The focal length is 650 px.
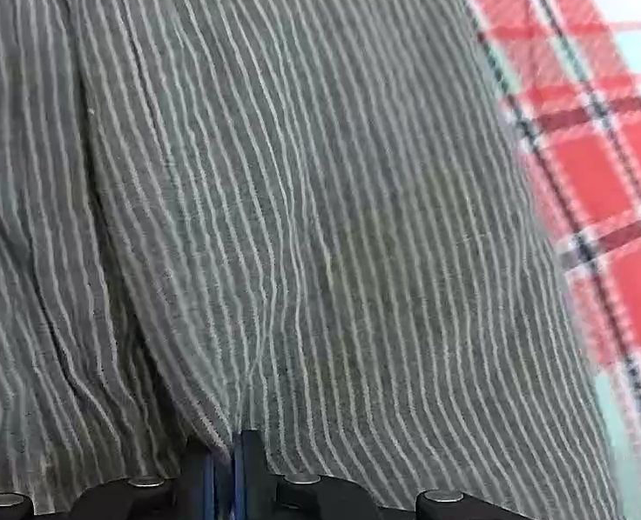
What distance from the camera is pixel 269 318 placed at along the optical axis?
0.139 metres

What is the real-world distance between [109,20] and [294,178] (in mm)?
55

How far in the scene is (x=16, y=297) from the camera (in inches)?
4.78

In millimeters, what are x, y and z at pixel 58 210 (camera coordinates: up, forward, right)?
(11, 125, -53)

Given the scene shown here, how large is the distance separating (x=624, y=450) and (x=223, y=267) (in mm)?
158

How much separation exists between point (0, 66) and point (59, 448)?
0.083 meters

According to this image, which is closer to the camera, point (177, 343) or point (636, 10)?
point (177, 343)

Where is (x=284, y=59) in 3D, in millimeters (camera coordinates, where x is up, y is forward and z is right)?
(47, 149, -8)

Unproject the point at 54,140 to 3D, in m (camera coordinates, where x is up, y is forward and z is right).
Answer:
(0.025, 0.126, -0.054)

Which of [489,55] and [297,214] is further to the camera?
[489,55]

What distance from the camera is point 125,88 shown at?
12.9 cm

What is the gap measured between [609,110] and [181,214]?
0.190m

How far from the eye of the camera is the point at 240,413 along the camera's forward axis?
0.132 meters

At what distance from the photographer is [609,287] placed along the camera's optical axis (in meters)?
0.216

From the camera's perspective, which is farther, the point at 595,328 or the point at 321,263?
the point at 595,328

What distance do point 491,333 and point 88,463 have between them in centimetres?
10.2

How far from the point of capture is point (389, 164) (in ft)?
0.522

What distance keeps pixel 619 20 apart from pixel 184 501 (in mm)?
272

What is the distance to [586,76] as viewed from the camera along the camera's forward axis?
0.788ft

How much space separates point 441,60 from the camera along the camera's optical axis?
17.5cm

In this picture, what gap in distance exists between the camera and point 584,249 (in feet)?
0.706
